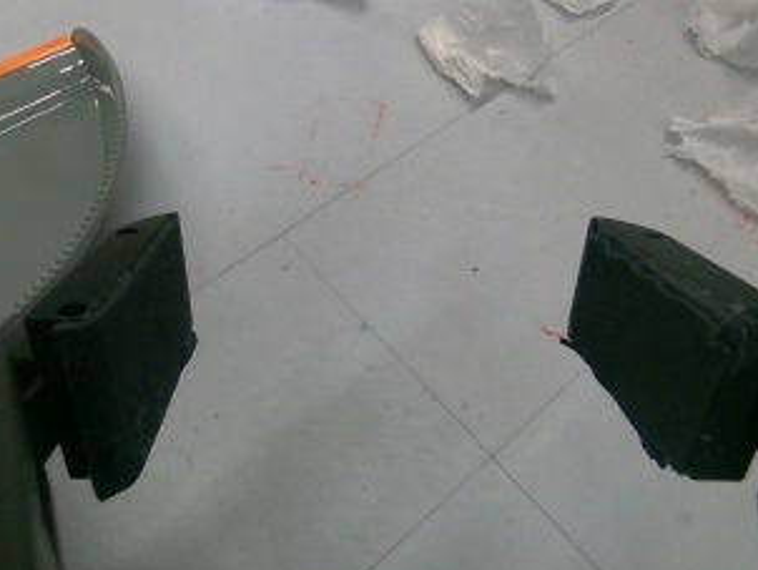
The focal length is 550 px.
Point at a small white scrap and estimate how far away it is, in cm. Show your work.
Location: (483, 41)
Edge pixels: (425, 50), (548, 46)
Apparent size = √((548 − 425)² + (50 − 46)²) = 123 px
Real size ≈ 4.7 cm
Depth = focal length × real size / apparent size = 550 × 4.7 / 123 = 21.0 cm
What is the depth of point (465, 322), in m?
0.162
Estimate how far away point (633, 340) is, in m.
0.091
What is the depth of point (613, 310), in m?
0.096
